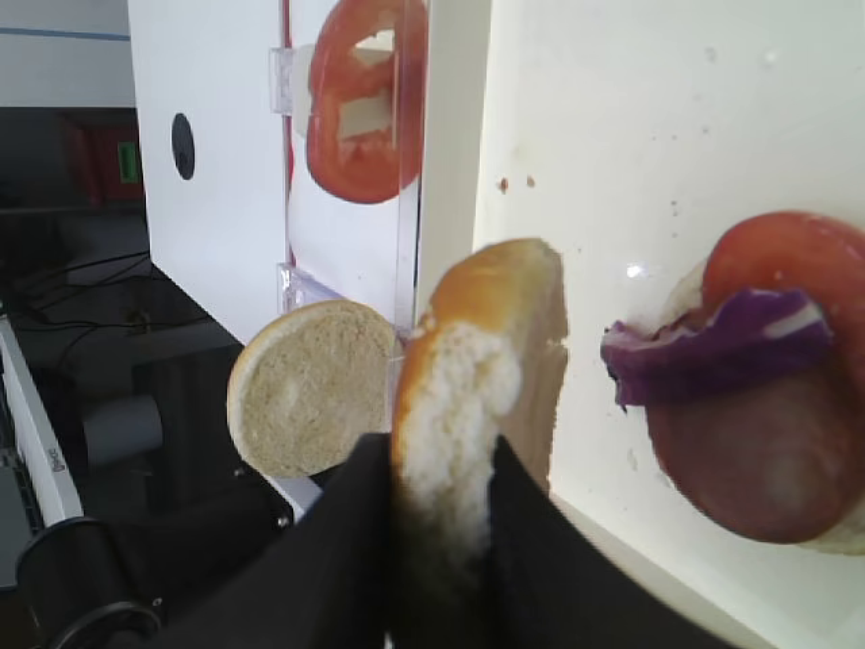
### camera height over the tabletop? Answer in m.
0.172 m.

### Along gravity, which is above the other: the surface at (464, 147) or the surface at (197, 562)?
The surface at (197, 562).

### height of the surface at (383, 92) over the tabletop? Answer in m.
0.017 m.

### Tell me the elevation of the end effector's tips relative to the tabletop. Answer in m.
0.110 m.

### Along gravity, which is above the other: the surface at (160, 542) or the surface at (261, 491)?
The surface at (160, 542).

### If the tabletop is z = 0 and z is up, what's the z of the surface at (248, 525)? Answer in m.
0.050 m.

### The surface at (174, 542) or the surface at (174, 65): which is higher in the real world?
The surface at (174, 542).

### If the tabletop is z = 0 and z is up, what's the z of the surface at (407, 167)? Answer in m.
0.016 m.

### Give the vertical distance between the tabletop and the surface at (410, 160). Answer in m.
0.015 m.

